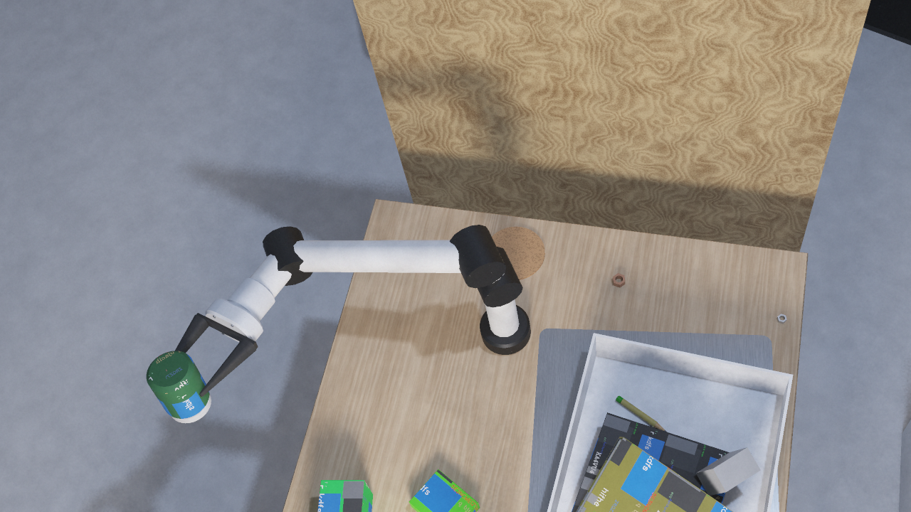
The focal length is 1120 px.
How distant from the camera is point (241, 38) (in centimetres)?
320.3

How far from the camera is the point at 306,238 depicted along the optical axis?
9.326 feet

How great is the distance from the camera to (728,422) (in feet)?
5.598

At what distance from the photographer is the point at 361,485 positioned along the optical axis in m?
1.659

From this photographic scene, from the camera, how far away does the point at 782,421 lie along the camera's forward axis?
5.324ft

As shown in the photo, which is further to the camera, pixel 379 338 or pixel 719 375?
pixel 379 338

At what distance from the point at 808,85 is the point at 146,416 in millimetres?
1705

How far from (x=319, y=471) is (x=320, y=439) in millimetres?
53

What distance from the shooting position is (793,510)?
2.357 meters

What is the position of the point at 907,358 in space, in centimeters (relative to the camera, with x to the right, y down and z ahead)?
(100.2, 22.6, 248.9)

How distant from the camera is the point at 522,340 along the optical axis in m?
1.788

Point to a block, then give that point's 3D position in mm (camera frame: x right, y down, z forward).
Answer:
(728, 471), at (379, 300, 1559)

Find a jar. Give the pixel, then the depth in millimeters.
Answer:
(178, 386), 1529 millimeters

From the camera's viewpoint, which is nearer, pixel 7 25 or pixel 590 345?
pixel 590 345

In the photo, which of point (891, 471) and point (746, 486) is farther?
point (891, 471)

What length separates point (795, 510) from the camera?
2.356m

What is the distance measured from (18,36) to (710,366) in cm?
247.0

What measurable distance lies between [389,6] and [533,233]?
45.0 centimetres

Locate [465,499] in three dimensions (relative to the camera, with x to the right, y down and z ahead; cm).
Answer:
(1.5, 36.3, 167.4)
